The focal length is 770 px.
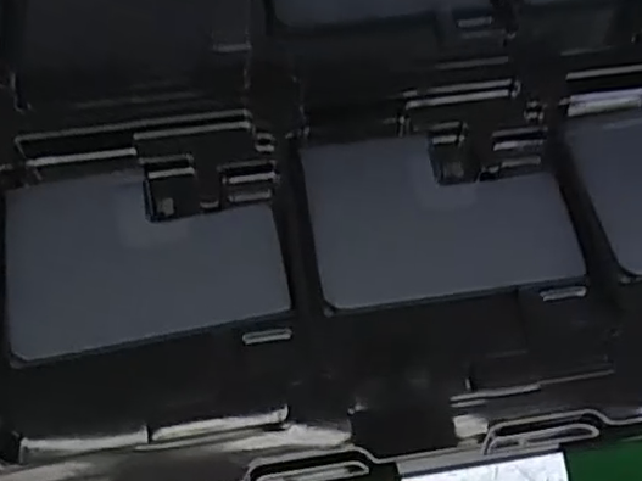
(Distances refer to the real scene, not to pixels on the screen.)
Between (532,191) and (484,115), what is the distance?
0.121ft

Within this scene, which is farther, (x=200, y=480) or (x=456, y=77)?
(x=456, y=77)

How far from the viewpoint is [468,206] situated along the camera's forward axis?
276 millimetres

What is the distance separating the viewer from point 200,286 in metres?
0.26

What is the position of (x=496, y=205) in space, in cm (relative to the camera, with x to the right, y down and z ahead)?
(6.3, -1.2, 27.6)

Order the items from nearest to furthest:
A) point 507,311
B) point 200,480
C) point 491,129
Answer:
point 200,480 → point 507,311 → point 491,129

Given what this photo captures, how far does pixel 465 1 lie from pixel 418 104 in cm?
6.2

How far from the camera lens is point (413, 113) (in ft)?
0.97

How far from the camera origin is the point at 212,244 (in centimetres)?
27.1

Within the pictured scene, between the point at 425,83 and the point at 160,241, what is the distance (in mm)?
119

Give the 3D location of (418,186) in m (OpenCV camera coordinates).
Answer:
(0.036, -0.019, 0.280)

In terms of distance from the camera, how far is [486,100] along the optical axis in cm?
29.6

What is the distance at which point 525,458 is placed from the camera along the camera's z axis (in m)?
0.23

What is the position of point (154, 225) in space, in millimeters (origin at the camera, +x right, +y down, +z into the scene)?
(-58, -5, 276)

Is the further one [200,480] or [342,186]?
[342,186]

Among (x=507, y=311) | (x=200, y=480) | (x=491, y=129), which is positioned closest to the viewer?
(x=200, y=480)

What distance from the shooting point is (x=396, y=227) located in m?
0.27

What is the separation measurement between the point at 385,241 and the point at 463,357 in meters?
0.05

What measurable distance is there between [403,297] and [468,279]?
0.077 feet

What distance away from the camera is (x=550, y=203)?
27.3 cm

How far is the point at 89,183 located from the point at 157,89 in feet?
0.20

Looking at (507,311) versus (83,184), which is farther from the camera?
(83,184)

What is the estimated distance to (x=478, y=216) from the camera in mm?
274
